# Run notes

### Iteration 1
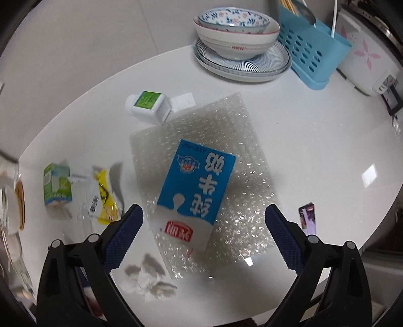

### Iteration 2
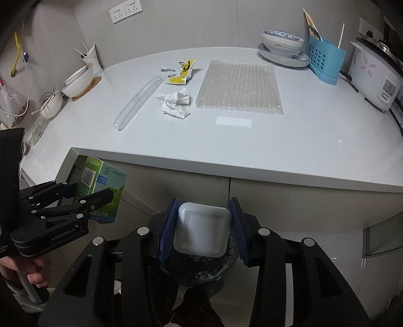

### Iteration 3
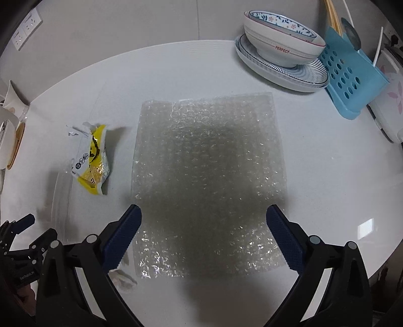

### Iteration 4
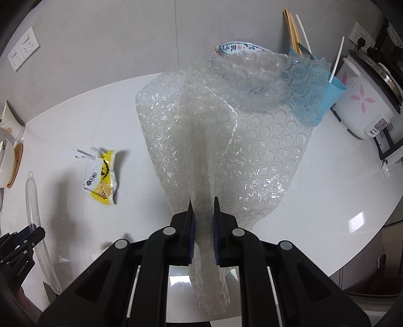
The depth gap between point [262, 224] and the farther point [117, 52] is 2.3 inches.
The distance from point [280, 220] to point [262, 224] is 1.4 inches.
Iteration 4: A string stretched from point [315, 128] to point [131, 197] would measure 16.5 inches.
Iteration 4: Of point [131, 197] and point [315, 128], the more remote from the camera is point [315, 128].
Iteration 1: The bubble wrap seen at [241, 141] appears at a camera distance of 8.5 inches.
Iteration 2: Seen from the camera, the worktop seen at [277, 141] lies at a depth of 9.0 inches.
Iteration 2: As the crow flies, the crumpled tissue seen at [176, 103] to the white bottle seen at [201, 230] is 9.6 inches.
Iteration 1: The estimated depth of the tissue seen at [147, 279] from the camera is 5.9 inches.
